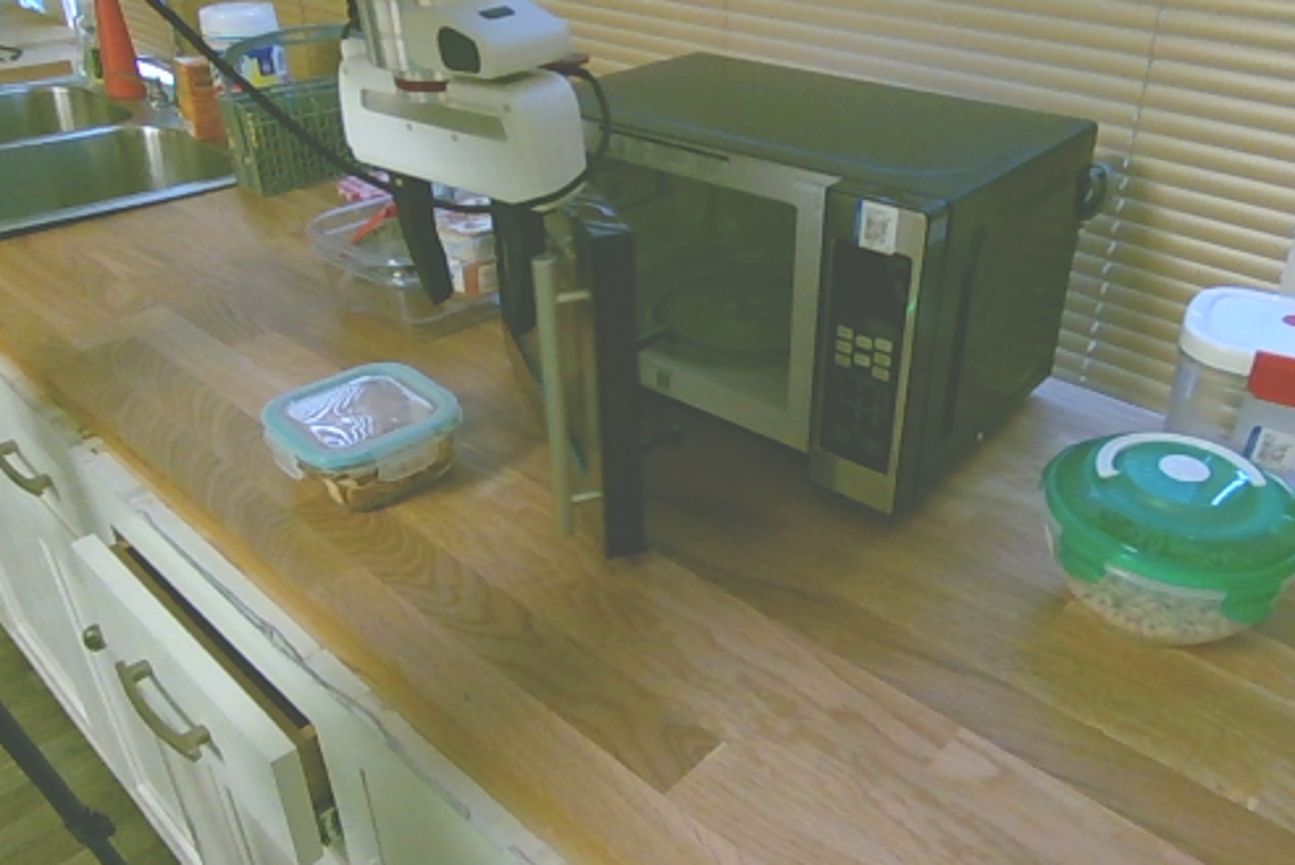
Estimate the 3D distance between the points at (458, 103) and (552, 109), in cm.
6.7
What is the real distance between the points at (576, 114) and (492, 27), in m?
0.07
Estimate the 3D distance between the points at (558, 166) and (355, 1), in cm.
14.9
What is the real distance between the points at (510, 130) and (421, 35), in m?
0.07
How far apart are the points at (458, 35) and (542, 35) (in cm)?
4.7
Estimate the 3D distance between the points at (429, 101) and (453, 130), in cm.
2.6
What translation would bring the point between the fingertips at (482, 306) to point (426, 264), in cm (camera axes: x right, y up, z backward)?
-3.9, 3.0, -0.2
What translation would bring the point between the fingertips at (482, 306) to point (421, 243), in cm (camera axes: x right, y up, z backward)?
-4.0, 4.3, 0.7
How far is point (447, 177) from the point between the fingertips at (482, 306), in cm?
10.2
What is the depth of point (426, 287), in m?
0.73
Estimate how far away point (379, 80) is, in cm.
65.1
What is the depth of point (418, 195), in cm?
70.0
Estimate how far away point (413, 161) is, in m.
0.67
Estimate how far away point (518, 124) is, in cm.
58.0
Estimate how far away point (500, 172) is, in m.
0.62
